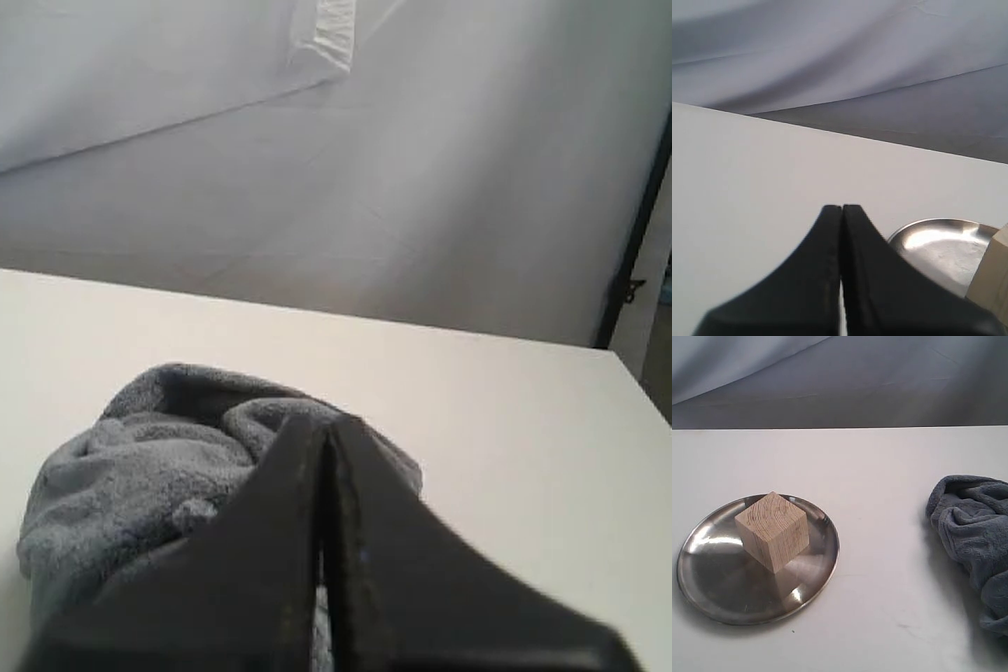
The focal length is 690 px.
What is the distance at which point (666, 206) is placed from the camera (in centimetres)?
108.6

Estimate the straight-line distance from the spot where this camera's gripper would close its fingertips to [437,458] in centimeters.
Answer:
39.1

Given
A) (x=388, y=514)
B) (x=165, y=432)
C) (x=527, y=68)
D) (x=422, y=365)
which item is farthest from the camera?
(x=527, y=68)

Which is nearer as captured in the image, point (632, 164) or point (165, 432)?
point (165, 432)

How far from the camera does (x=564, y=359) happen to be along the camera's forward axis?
26.93 inches

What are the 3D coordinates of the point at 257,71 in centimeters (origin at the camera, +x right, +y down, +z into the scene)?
(-11.9, -39.7, 102.4)

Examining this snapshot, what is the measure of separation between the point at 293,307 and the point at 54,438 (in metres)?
0.719

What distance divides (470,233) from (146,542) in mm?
927

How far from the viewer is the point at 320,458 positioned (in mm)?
99

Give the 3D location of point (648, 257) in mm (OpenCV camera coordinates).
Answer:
(497, -125, 1118)

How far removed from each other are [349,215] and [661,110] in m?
0.484

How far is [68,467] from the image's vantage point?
308 millimetres

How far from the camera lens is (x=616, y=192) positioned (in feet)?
3.529

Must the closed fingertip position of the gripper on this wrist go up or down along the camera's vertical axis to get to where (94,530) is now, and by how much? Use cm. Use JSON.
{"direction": "down", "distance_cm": 4.4}

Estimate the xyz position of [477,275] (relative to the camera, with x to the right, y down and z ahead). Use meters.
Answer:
(0.231, -0.100, 1.130)

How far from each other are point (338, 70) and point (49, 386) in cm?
70.4

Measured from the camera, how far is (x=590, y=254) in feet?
3.654

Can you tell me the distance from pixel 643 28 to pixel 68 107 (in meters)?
0.856

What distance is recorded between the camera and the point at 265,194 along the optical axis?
1.093m

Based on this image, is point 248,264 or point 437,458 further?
point 248,264

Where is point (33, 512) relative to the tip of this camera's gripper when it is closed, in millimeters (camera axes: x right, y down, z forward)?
(-132, 49, 186)

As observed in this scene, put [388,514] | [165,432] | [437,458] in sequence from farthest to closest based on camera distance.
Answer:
1. [437,458]
2. [165,432]
3. [388,514]

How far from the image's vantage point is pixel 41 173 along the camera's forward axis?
1089mm

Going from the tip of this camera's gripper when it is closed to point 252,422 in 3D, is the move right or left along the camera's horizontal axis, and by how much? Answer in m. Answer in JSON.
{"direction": "left", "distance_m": 0.048}

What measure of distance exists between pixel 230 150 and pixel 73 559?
2.944 feet

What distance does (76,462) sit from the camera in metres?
0.308
